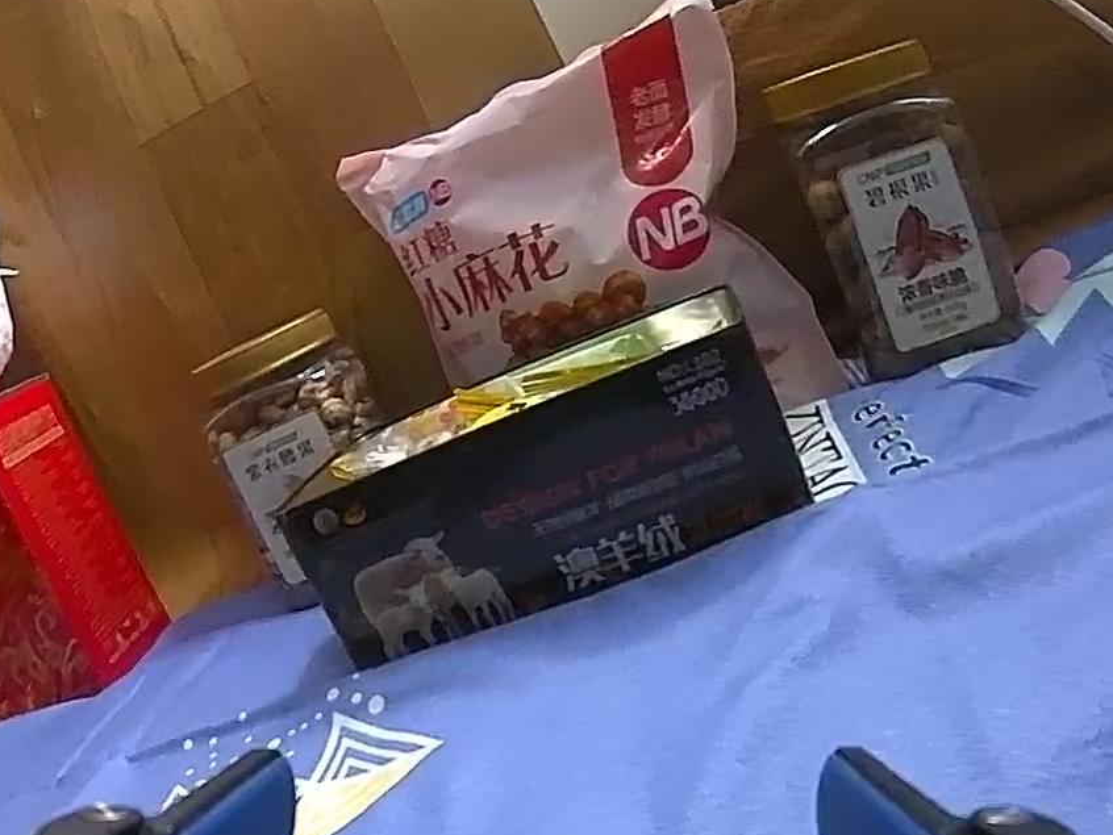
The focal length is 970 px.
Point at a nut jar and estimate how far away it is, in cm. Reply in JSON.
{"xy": [283, 425], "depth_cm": 53.0}
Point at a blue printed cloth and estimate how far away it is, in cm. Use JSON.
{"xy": [1105, 609], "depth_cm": 22.8}
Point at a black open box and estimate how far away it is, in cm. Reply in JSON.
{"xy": [553, 517], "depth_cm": 37.3}
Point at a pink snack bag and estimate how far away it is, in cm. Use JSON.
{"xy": [566, 214], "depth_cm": 49.5}
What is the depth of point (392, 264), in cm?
58.7
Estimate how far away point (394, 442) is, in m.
0.43
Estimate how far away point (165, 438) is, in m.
0.64
